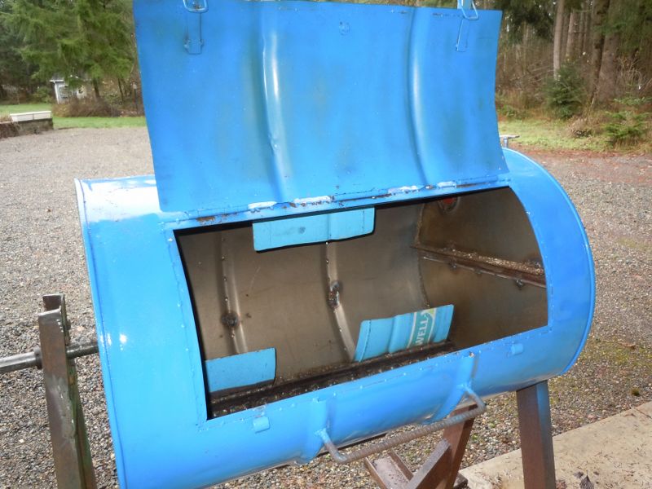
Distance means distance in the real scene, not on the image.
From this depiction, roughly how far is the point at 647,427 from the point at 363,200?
81.0 inches

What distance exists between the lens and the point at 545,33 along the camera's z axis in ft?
47.7

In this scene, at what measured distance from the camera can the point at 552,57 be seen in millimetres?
15852

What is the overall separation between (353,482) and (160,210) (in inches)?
66.7

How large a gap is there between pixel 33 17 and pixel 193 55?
27241mm

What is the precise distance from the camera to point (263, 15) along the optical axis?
1.26m

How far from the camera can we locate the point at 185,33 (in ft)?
3.89

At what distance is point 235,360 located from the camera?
1.79m

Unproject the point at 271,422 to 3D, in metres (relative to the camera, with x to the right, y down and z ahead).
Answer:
(-0.12, 0.40, 1.15)

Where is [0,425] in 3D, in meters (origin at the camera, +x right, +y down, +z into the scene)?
(-1.70, 0.95, 2.69)

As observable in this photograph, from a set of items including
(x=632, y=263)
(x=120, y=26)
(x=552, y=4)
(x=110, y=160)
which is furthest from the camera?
(x=120, y=26)

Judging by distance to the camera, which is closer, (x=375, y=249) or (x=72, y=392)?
(x=72, y=392)

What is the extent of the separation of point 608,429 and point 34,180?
9.18 meters

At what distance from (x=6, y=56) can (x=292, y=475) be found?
3882cm

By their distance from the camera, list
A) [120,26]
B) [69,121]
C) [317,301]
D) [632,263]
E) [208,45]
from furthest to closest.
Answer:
[120,26]
[69,121]
[632,263]
[317,301]
[208,45]

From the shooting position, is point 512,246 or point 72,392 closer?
point 72,392

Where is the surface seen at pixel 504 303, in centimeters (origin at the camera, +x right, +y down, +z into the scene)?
(67, 22, 193)

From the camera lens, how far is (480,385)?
1411 mm

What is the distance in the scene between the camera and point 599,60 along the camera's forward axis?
12.3 metres

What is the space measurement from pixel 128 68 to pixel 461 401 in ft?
80.6

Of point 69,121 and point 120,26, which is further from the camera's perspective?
point 120,26

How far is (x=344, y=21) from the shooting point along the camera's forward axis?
1.35m

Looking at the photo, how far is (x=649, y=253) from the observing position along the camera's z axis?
473cm
